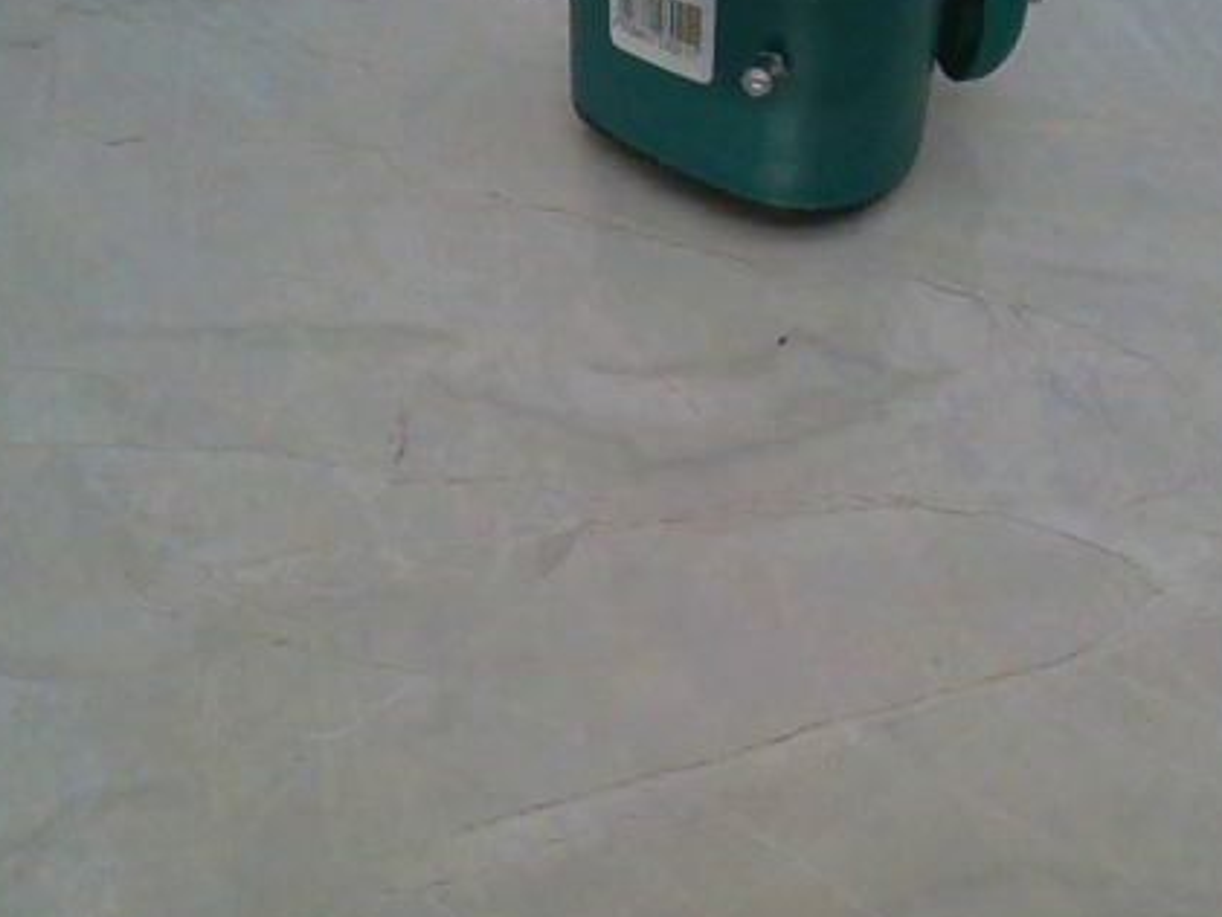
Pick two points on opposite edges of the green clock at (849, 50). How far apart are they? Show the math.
True size ≈ 10.1 cm
Opposite edges: (570, 50), (1008, 50)
Size in the image = 1008 - 570 = 438 px
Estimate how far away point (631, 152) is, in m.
0.273
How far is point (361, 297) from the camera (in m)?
0.240
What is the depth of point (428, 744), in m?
0.172
